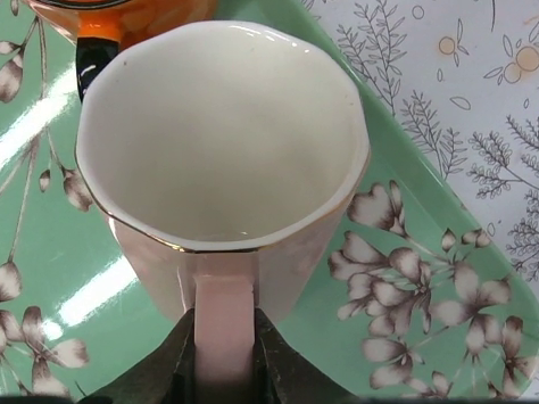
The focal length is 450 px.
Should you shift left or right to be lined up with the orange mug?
left
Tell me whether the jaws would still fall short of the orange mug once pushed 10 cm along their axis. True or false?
false
